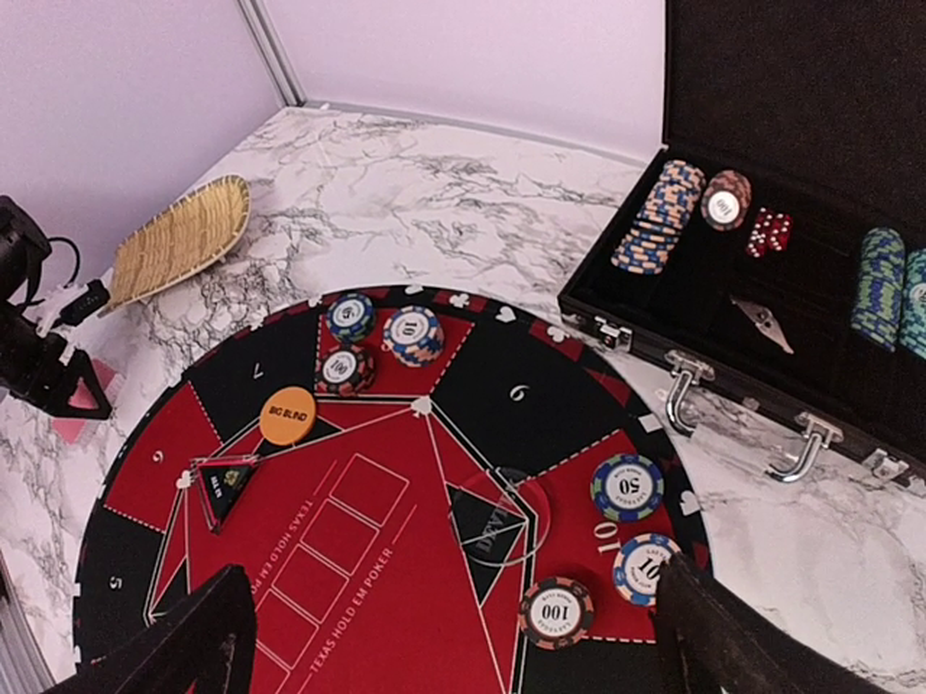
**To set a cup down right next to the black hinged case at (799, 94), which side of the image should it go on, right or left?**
Right

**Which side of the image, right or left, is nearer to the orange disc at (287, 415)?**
Left

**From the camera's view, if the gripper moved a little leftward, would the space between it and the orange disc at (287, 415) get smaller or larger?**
Smaller

